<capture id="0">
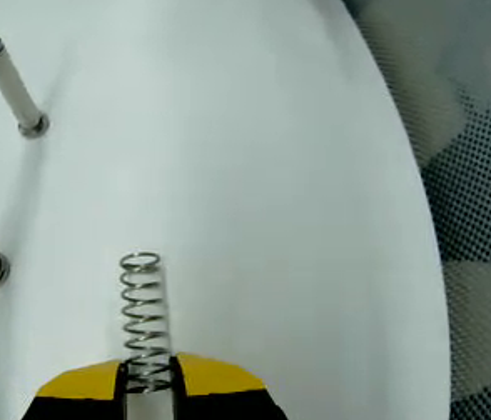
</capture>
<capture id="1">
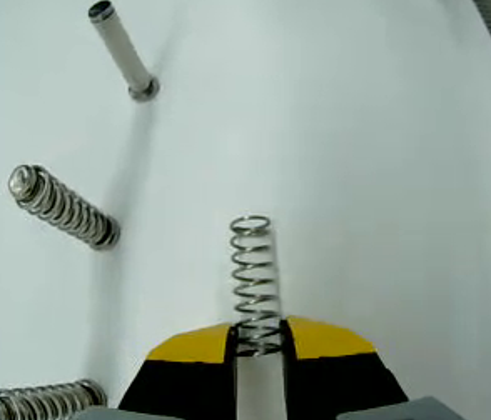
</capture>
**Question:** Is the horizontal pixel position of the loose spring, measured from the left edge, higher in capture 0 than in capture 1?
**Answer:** no

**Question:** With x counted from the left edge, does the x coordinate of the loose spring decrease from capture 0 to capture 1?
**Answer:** no

